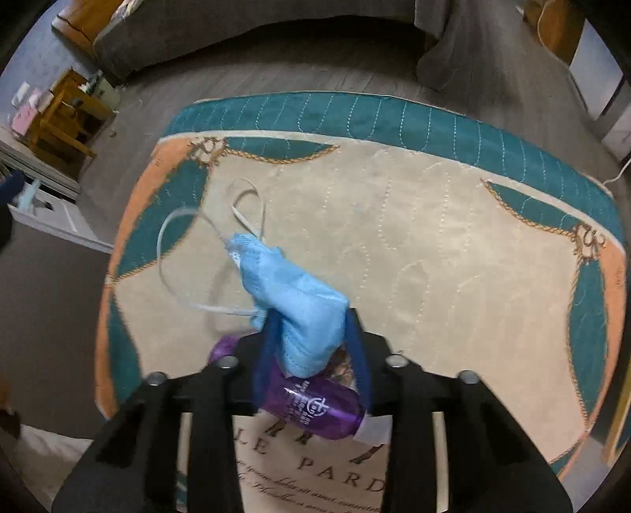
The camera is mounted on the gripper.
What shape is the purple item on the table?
It is roughly cylindrical with a rounded end.

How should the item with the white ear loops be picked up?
Lift it gently by its loops so they don't snag or tear.

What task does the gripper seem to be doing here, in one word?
Grasping

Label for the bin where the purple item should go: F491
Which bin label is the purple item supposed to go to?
Bin F491

Which is farther from the spot the photo was taken from, the patterned cloth at (434, 257) or the crumpled light-blue face mask at (300, 312)?
The patterned cloth

Estimate the distance between the camera and the purple spray bottle at (316, 407).
About 102 mm

